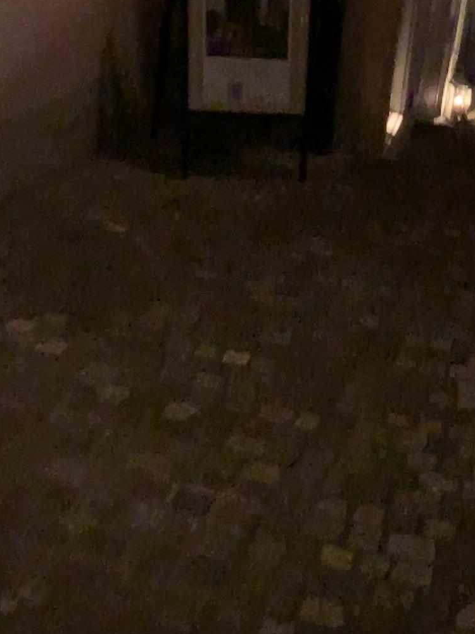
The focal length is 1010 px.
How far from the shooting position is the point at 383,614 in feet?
6.53

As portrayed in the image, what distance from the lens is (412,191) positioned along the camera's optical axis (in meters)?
4.78

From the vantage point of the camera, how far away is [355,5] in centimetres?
514

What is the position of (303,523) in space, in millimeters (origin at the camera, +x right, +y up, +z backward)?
(150, -476, -2293)

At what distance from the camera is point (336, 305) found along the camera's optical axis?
3.50 metres

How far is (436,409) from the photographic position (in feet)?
9.32

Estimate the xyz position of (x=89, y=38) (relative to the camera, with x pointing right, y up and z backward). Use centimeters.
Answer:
(-64, 120, -459)

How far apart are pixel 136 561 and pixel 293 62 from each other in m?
3.18

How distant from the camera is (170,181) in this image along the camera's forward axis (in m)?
4.62

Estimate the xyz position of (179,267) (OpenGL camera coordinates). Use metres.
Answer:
(-0.21, 0.18, -3.69)

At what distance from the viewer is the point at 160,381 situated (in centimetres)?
288

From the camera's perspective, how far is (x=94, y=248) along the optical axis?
377cm

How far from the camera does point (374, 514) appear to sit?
2.33m
